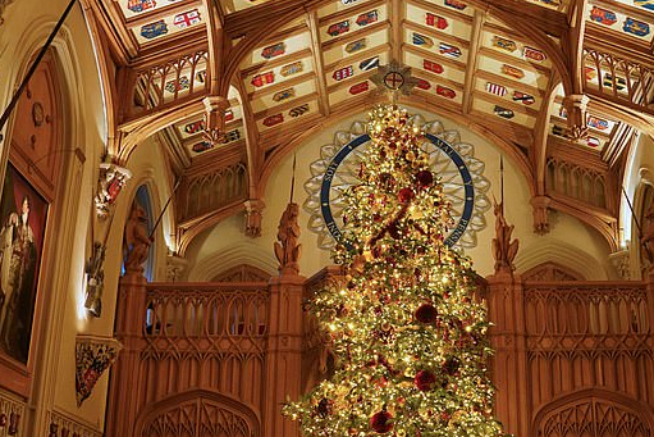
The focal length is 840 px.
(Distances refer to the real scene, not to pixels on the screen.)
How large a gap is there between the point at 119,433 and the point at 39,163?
489 cm

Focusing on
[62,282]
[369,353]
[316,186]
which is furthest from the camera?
[316,186]

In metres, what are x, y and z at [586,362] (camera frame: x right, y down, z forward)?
(4.55, 2.51, 14.34)

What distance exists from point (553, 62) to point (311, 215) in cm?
671

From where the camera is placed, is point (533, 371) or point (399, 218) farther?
point (533, 371)

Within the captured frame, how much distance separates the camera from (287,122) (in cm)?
1962

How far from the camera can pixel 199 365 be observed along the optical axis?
49.4 feet

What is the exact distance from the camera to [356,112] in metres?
20.0

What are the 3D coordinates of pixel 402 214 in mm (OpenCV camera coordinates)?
(944, -45, 10480)

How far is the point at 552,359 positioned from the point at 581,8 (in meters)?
5.95

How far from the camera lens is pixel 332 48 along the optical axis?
59.6ft

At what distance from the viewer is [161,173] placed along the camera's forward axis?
59.1ft

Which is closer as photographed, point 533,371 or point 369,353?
point 369,353

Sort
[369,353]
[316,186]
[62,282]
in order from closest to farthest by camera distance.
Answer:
[369,353], [62,282], [316,186]

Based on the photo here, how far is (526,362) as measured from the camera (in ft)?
47.3

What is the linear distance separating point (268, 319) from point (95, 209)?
3459 mm

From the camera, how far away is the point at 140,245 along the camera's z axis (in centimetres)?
1577

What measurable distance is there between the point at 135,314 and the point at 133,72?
4.23 m

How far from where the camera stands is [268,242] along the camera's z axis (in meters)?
19.2

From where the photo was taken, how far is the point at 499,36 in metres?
16.7

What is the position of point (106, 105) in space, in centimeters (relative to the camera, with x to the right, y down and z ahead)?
(-362, -185, 1460)

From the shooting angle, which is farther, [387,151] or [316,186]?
[316,186]

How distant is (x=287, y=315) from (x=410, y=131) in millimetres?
5149
